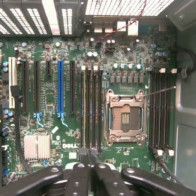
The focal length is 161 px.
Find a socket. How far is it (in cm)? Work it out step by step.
Pixel: (125, 117)
Endpoints: (125, 141), (125, 94)
Apparent size = 141 − 94 = 47 px
Physical size ≈ 8.4 cm
Depth = focal length × physical size / apparent size = 161 × 8.4 / 47 = 28.8 cm
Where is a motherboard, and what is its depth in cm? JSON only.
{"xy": [69, 53], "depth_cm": 28.4}
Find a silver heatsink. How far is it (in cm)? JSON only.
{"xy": [37, 146], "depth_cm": 28.3}
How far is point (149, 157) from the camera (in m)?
0.296
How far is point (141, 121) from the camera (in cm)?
29.1
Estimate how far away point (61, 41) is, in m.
0.282
